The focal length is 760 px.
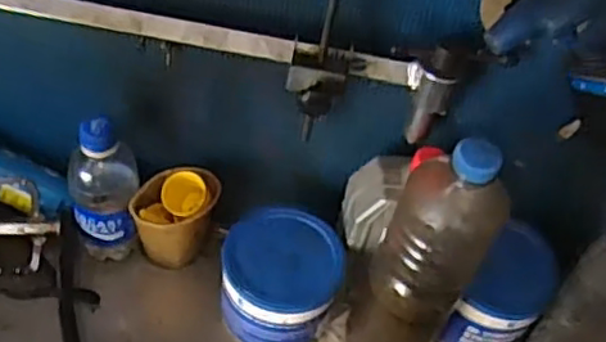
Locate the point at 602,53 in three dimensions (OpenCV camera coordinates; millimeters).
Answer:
(199, -78, 523)

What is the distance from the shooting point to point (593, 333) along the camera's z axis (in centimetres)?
63.6

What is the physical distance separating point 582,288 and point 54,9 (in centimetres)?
46.6

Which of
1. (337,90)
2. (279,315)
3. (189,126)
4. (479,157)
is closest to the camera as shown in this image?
(479,157)

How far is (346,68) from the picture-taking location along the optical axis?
0.56m

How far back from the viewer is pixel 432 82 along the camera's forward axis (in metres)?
0.58

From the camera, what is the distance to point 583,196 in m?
0.70

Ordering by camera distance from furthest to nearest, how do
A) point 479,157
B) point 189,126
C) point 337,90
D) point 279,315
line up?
point 189,126 → point 279,315 → point 337,90 → point 479,157

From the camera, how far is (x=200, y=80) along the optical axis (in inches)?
25.34

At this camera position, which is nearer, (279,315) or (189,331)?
(279,315)

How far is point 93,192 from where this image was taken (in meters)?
0.65

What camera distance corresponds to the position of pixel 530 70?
577 millimetres

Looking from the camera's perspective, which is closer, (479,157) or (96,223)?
(479,157)

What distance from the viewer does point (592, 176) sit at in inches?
26.26

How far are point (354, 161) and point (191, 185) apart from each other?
14.7 cm

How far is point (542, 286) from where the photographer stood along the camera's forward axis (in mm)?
684

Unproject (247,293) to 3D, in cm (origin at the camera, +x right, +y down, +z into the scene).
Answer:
(-4.6, 10.2, 62.6)

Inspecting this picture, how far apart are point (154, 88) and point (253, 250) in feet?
0.56

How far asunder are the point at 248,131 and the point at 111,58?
13.5 cm

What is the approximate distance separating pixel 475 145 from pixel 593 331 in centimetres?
23.2

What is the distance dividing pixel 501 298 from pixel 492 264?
32 millimetres

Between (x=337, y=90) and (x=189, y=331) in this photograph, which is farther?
(x=189, y=331)

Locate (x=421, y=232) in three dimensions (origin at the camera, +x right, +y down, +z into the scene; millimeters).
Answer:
(81, 42, 527)
